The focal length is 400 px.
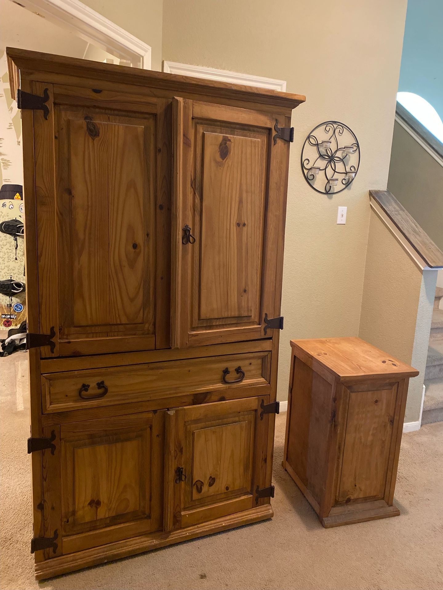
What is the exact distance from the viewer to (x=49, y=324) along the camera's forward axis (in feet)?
4.41

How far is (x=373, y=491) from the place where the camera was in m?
1.86

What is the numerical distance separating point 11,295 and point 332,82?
3383 mm

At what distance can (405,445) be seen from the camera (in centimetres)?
243

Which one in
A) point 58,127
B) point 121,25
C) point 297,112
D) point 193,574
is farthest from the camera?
point 297,112

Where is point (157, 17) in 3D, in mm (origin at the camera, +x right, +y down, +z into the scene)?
(-327, -1434, 2043)

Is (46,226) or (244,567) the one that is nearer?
(46,226)

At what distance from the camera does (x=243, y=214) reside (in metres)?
1.52

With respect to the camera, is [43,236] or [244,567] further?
[244,567]

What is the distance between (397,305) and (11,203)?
11.7ft

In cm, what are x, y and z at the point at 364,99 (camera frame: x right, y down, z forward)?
(92, -126, 255)

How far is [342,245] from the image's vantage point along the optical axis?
8.81ft

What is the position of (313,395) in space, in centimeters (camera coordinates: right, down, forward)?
(44, 48, 190)

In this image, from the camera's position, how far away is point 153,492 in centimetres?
158

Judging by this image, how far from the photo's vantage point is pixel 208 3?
211 centimetres

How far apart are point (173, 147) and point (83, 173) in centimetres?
31

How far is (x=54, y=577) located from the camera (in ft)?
4.79

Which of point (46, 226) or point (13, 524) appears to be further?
point (13, 524)

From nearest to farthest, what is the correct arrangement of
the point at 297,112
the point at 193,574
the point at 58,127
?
the point at 58,127 → the point at 193,574 → the point at 297,112

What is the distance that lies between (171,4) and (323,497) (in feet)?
8.31

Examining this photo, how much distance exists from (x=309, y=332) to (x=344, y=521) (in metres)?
1.21

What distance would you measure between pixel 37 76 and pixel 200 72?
46.7 inches

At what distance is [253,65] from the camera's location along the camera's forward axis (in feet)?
7.48
